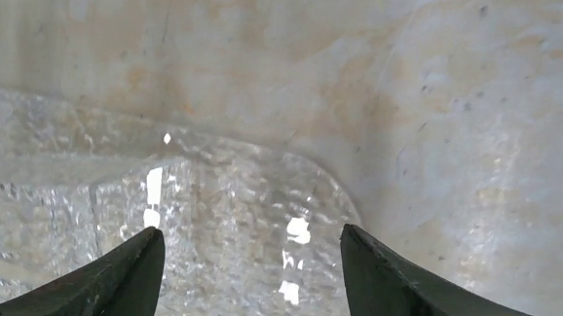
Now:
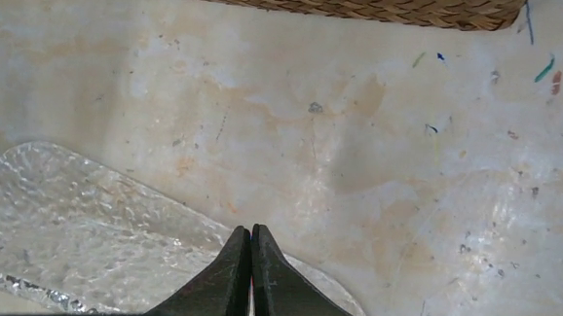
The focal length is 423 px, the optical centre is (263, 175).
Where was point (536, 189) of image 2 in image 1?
[484, 8]
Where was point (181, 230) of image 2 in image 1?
[142, 145]
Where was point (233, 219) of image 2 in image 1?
[191, 120]
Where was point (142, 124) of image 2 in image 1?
[87, 45]
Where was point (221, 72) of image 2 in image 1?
out of view
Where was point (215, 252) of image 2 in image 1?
[181, 156]
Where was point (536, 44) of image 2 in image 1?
out of view
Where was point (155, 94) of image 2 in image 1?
[95, 10]
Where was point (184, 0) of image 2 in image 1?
out of view
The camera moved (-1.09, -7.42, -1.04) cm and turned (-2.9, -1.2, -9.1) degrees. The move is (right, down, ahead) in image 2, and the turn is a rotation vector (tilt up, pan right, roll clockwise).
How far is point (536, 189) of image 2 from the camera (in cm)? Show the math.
Same point in image 1: (484, 8)
Lens distortion: small
With the camera's turn undone = (484, 8) rotated by (2.9, 1.2, 9.1) degrees = (526, 20)
Parallax in y = 20 − 189 = -169 px
Pixels from centre = 20 − 175 = -155 px
Depth = (focal length × move down − pixels from centre × move ahead) / parallax = (423 × (-7.42) − (-155) × (-1.04)) / (-169) = (-3138.66 − 161.2) / (-169) = -3299.86 / (-169) = 19.5 cm
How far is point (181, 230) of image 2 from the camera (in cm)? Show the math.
Same point in image 1: (142, 145)
Lens distortion: small
With the camera's turn undone = (142, 145) rotated by (2.9, 1.2, 9.1) degrees = (159, 106)
Parallax in y = 106 − 230 = -124 px
Pixels from centre = 106 − 175 = -69 px
Depth = (focal length × move down − pixels from centre × move ahead) / parallax = (423 × (-7.42) − (-69) × (-1.04)) / (-124) = (-3138.66 − 71.76) / (-124) = -3210.42 / (-124) = 25.9 cm
